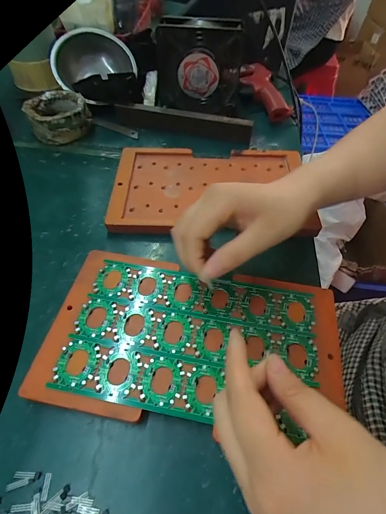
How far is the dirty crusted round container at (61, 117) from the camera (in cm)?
43.7
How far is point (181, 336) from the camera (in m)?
0.238
